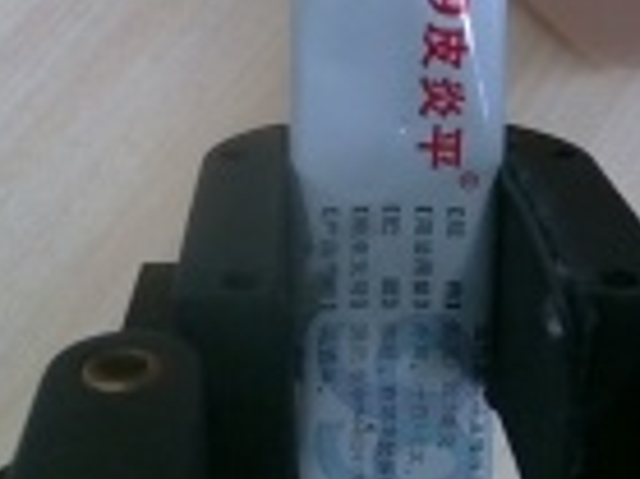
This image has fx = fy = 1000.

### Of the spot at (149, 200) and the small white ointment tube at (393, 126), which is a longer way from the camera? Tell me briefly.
That's the spot at (149, 200).

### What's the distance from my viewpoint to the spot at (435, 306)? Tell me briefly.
Looks like 9.6 cm.

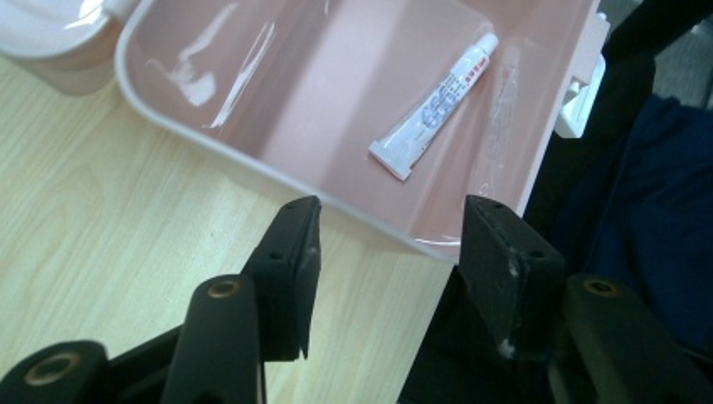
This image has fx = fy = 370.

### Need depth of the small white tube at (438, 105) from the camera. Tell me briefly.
I'd say 26.3 cm.

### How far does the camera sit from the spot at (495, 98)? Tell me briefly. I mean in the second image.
That's 25.0 cm.

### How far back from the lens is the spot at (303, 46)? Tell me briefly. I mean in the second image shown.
It's roughly 26.7 cm from the lens.

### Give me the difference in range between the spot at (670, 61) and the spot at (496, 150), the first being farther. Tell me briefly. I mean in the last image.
Around 103.7 cm, I think.

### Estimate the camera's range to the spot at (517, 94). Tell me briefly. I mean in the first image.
Depth: 21.8 cm.

